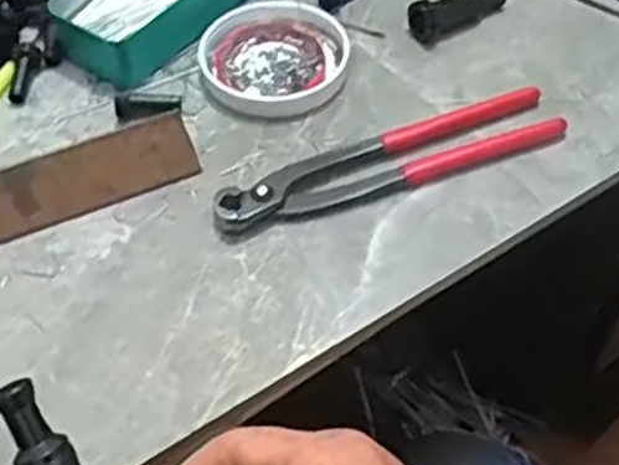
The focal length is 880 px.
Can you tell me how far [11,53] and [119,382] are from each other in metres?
0.249

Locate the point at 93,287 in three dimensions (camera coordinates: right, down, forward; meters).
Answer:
(-0.108, 0.027, 0.447)

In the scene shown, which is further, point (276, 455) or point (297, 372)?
point (297, 372)

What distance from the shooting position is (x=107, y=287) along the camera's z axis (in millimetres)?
448

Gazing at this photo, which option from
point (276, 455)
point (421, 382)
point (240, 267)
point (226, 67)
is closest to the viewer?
point (276, 455)

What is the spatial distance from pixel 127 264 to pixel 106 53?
0.145 m

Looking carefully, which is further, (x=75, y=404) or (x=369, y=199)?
(x=369, y=199)

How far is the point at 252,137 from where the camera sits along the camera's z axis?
510 millimetres

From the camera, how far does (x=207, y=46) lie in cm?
54.8

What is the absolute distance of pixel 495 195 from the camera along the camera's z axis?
47.3cm

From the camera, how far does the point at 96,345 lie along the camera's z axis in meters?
0.426

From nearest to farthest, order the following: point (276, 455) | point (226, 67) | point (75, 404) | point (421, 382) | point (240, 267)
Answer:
point (276, 455) < point (75, 404) < point (240, 267) < point (226, 67) < point (421, 382)

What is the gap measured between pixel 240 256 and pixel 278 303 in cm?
3.6

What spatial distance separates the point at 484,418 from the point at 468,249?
744 millimetres

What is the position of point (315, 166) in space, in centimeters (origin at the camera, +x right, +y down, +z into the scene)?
(0.3, -3.6, 48.0)

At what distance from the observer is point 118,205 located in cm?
47.9

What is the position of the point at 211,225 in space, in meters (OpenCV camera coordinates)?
(-0.052, -0.004, 0.468)

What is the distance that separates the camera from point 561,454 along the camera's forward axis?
1.133 m

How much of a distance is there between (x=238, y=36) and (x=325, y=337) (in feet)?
0.736

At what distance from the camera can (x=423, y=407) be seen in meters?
1.200

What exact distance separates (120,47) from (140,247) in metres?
0.137

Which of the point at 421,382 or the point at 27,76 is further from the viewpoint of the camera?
the point at 421,382

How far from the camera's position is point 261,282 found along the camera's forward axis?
44.6cm
